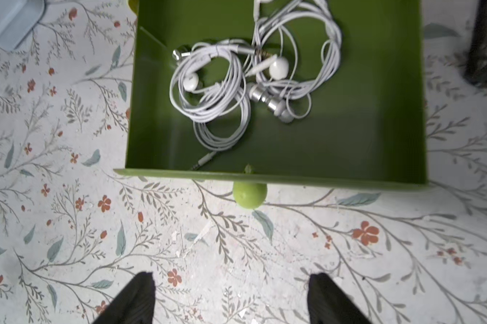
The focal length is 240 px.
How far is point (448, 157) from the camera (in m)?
0.165
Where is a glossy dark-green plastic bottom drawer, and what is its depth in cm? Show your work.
Pixel: (357, 144)
Opposite edges: (133, 70), (421, 60)
Size in the image = √((421 − 133)² + (70 − 60)²) = 288 px
Real size ≈ 20.0 cm
Depth = focal length × real size / size in the image = 240 × 20.0 / 288 = 16.7 cm
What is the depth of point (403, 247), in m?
0.167
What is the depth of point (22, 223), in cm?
30.0
